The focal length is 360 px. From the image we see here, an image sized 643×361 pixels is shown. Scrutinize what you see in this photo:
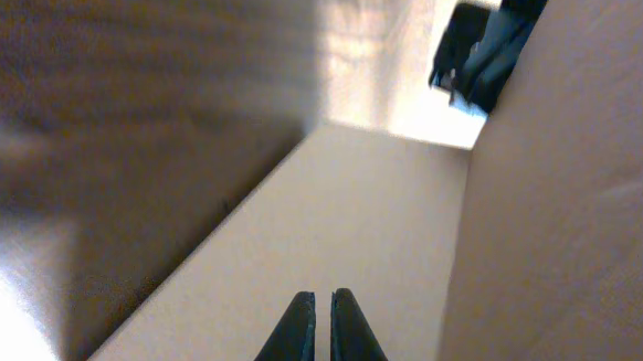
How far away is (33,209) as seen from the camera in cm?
9.0

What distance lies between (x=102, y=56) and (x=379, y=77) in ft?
1.242

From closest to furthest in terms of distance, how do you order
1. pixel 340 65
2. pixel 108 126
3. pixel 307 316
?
pixel 307 316 → pixel 108 126 → pixel 340 65

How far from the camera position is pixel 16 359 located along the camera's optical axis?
9.2cm

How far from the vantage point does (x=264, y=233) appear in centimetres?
15.5

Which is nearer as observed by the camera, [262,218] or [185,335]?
[185,335]

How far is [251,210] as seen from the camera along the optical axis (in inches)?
6.76

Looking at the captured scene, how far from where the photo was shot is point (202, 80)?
14.2cm

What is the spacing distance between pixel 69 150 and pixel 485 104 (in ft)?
0.602

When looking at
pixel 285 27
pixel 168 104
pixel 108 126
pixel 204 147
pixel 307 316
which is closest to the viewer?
pixel 307 316

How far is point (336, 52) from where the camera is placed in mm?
281

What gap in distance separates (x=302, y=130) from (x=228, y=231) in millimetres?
105

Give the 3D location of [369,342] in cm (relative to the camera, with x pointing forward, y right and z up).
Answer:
(6.6, 0.9, -3.0)

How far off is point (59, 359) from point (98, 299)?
0.018 meters

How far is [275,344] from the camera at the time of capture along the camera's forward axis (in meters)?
0.064

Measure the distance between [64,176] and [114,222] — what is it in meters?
0.024

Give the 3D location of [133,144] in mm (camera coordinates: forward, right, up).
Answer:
(116, -61, 12)

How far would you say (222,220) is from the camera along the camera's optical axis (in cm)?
17.2

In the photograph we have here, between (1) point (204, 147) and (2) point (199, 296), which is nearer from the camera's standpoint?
(2) point (199, 296)

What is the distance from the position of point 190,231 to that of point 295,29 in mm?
130

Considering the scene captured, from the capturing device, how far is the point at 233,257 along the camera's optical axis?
0.144 metres

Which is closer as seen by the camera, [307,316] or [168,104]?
[307,316]

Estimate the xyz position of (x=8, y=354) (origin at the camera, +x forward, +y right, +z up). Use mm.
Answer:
(90, -80, -45)
